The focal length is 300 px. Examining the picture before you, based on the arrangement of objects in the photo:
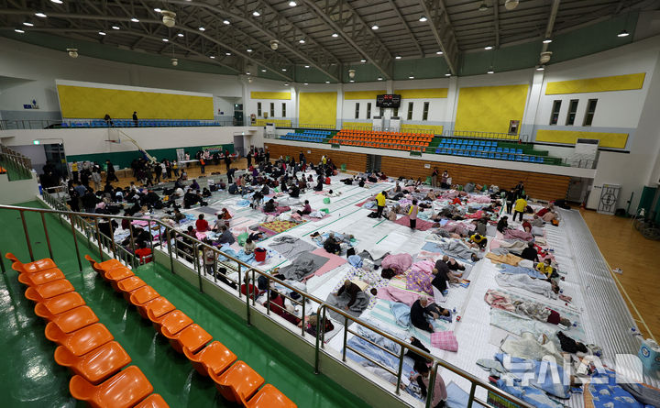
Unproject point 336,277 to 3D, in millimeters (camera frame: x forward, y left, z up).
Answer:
(8969, -209, -2228)

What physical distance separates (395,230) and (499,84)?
58.6 feet

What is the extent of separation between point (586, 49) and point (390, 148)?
532 inches

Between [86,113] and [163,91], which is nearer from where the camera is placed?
[86,113]

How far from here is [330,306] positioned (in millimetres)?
3789

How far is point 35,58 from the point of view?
21.6 m

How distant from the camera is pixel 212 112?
30.2m

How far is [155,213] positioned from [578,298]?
1630 centimetres

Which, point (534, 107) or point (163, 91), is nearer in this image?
point (534, 107)

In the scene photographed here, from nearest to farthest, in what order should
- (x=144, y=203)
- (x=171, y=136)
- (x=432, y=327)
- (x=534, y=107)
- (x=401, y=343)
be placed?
(x=401, y=343), (x=432, y=327), (x=144, y=203), (x=534, y=107), (x=171, y=136)

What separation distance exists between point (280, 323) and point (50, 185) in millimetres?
18169

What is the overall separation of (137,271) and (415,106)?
27.0 meters

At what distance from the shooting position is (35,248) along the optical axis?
7.33 metres

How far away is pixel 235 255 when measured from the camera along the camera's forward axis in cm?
997

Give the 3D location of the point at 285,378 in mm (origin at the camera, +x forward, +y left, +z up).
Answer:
(4121, 621, -2431)

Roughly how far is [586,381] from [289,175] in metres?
19.8

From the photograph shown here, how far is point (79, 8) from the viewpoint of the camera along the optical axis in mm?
19641

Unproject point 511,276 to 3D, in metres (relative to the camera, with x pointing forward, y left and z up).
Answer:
(9.16, -5.61, -2.25)

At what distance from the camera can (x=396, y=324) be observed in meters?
7.10

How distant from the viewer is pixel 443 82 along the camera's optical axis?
26.0 m

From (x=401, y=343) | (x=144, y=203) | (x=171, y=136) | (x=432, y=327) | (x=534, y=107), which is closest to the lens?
(x=401, y=343)

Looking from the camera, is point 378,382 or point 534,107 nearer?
point 378,382

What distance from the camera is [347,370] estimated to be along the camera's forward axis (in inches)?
155
